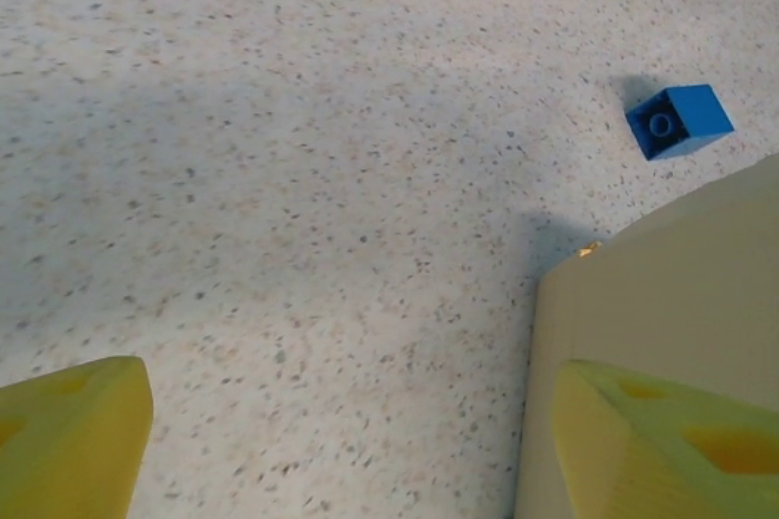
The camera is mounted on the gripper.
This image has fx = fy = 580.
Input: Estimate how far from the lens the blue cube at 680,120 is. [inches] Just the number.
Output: 12.4
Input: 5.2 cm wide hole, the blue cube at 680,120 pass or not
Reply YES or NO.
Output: YES
